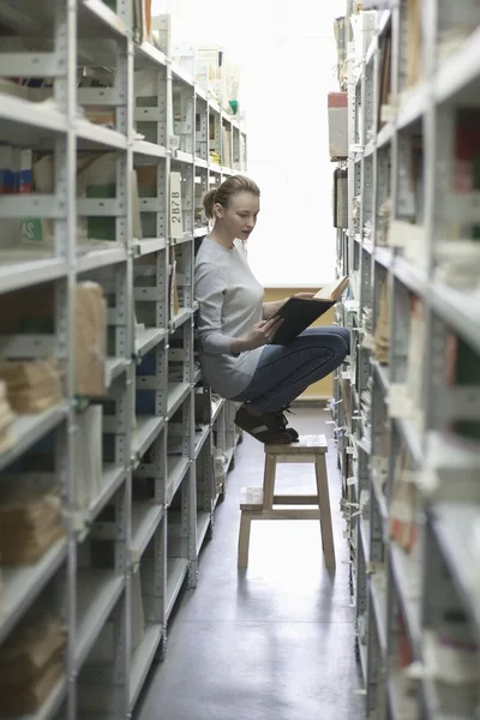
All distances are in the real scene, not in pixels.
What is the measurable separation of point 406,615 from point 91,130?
1320mm

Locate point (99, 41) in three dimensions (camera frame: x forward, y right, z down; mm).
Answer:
(2971, -402, -908)

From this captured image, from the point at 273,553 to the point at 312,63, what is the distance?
16.3 feet

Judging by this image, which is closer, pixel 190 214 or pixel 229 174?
pixel 190 214

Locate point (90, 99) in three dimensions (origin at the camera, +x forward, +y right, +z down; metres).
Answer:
(3.03, -0.43, -0.76)

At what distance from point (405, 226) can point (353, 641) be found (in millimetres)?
2322

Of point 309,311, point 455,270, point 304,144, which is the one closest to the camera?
point 455,270

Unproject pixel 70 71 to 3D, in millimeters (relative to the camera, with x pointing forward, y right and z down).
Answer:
(2295, -374, -635)

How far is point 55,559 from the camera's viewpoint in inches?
89.3

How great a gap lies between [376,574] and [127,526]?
0.77m

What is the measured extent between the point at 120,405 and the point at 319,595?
1.88m

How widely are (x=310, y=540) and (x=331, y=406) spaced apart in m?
2.58

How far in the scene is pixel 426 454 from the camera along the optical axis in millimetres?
1785

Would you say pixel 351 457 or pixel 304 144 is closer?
pixel 351 457

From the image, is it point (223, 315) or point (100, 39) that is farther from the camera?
point (223, 315)

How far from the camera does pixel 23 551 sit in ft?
7.20

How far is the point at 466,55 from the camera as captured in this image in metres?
1.41

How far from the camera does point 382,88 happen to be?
3000 mm

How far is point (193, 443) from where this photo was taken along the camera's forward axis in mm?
4641

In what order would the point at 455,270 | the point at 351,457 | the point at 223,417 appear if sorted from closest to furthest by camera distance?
the point at 455,270 < the point at 351,457 < the point at 223,417

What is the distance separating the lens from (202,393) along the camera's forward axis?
5199mm

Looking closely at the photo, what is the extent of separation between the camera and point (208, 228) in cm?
539

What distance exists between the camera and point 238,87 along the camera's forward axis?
7.38m
